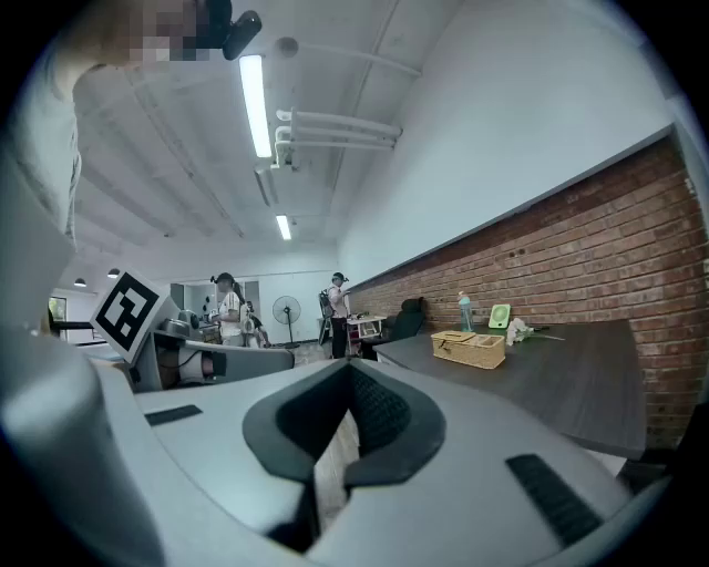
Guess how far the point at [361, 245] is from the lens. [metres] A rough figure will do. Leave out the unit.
3.2
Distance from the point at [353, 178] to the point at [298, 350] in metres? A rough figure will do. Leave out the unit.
4.1
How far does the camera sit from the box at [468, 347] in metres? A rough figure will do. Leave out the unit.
0.6
